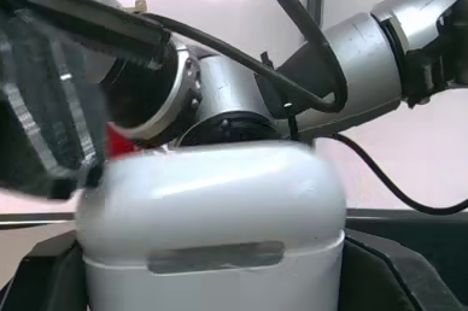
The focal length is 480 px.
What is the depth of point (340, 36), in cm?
29.2
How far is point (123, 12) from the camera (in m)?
0.136
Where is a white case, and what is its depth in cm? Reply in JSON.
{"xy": [212, 245], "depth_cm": 8.3}
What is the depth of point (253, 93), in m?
0.280
